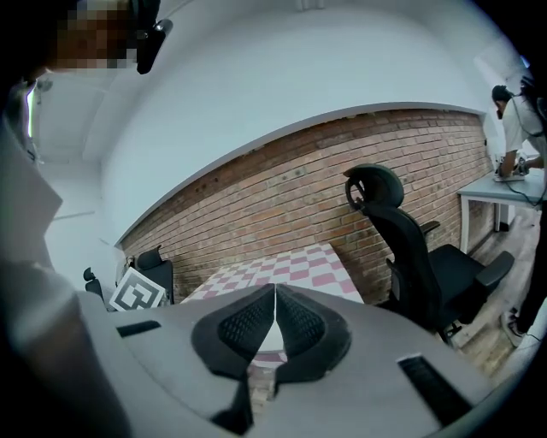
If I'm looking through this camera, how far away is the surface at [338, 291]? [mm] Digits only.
341
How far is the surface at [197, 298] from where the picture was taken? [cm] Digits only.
54.5
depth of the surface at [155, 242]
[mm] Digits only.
1115
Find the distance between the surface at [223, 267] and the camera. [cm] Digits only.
90.9
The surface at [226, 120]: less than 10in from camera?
nope
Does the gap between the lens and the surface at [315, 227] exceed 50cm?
yep
